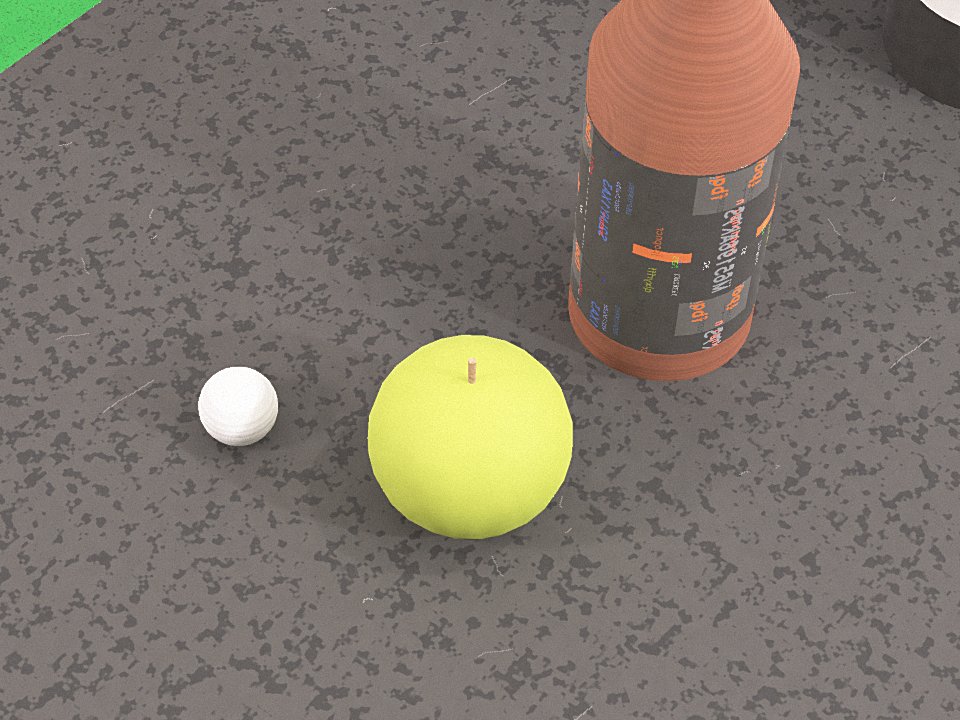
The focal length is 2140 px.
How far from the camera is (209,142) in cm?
79.7

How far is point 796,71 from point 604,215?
7.7cm

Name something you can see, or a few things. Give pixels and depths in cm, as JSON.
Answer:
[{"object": "ball", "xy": [238, 406], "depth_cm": 69.5}]

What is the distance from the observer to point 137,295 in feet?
2.47

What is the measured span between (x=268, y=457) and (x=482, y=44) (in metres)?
0.21

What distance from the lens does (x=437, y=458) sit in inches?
25.64

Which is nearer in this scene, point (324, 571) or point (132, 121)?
point (324, 571)

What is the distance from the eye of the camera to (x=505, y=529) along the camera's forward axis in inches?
26.39

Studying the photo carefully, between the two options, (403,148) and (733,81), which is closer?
(733,81)

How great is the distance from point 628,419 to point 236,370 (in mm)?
133

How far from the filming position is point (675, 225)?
67.0cm

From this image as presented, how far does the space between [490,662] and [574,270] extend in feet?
0.46

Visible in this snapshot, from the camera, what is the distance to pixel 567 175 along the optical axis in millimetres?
791

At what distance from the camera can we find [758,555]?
69.2cm

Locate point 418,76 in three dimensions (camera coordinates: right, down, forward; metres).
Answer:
(-0.024, -0.109, 0.820)

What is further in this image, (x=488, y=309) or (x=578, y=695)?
(x=488, y=309)

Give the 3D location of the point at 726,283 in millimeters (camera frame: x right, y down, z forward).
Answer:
(80, -25, 699)

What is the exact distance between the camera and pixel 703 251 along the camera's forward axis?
0.68 metres
